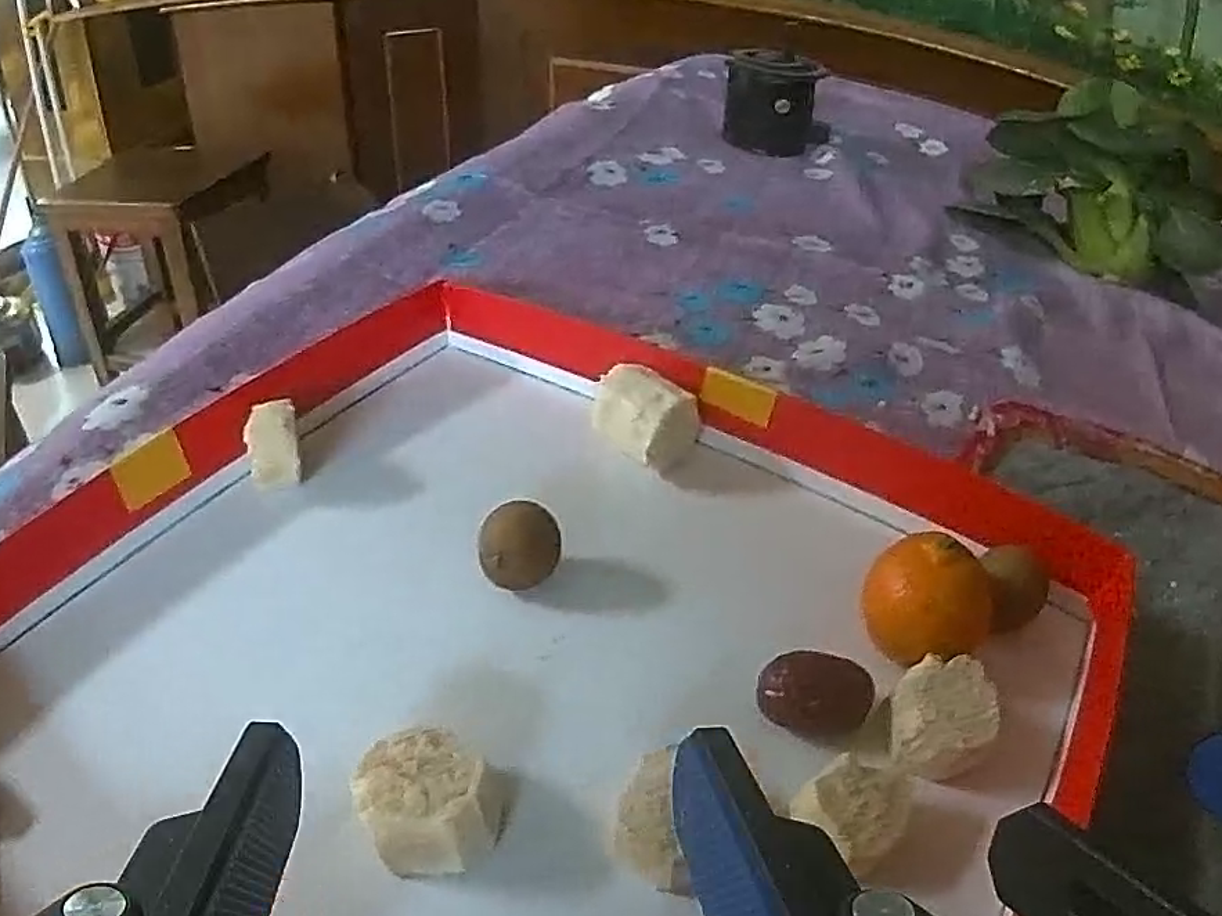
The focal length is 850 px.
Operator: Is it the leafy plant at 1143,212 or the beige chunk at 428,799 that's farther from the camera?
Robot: the leafy plant
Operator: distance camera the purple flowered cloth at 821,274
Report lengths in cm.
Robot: 36.7 centimetres
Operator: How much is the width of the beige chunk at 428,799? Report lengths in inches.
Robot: 1.0 inches
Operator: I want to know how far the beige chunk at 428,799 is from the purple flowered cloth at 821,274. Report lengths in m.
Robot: 0.322 metres
